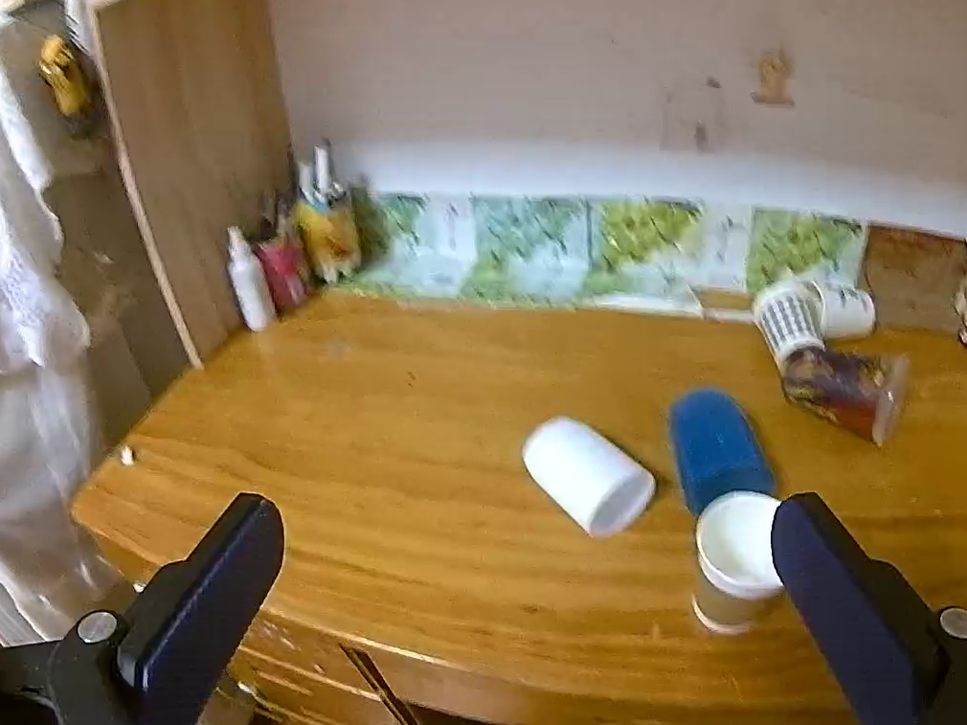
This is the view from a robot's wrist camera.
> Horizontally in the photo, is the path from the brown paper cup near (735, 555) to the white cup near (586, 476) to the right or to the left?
left
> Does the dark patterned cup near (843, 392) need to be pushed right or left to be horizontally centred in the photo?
left
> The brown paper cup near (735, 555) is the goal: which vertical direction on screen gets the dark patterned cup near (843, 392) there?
down
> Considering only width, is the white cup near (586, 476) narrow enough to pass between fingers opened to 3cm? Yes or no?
no
